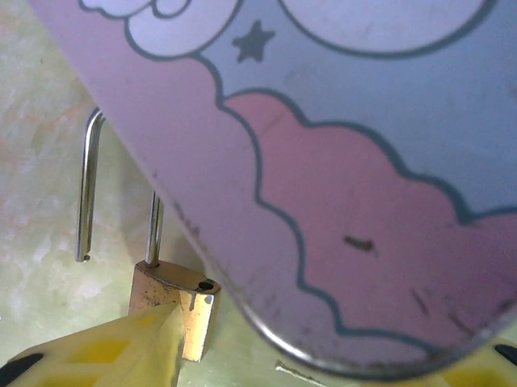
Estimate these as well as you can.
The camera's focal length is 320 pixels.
Q: Tell me how far the end effector's fingertips are from the brass padlock at pixel (x=160, y=282). Answer in a sentence.
A: Distance is 1.4 inches.
